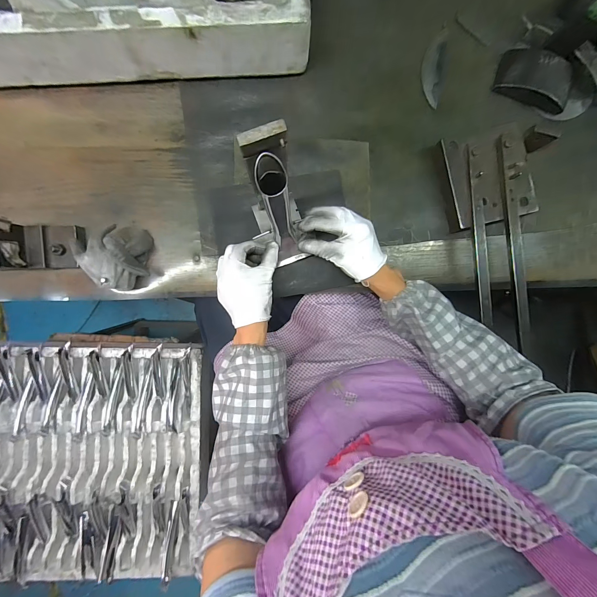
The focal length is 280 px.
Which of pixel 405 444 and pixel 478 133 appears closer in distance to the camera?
pixel 405 444

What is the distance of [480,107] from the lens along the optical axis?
0.432 meters

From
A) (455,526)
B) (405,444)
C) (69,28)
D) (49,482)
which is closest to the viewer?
(455,526)

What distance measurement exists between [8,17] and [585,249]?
87.0 cm

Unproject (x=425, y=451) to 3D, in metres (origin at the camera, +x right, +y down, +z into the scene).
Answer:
(0.114, 0.138, 0.249)

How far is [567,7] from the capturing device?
0.399m

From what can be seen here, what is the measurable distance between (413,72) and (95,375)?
89.2cm

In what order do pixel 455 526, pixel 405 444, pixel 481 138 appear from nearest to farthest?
pixel 455 526 → pixel 405 444 → pixel 481 138

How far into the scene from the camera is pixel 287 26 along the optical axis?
34.8cm

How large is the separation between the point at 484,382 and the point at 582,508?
0.177 metres

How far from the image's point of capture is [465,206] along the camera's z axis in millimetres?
412

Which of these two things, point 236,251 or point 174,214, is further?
point 174,214

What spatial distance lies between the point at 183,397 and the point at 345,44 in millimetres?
772

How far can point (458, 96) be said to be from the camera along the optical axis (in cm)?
43.9

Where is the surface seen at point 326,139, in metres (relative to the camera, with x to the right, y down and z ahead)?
(0.045, -0.255, 0.443)

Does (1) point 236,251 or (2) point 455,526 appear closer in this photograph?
(2) point 455,526

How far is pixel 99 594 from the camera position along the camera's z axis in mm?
1322

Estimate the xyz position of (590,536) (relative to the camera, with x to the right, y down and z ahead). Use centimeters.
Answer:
(17.3, 14.1, 16.3)

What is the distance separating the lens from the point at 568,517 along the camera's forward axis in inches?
6.87

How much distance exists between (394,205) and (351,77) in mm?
208

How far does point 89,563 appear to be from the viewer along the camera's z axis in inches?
25.98

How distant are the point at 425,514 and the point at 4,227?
0.566m

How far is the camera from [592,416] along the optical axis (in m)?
0.242
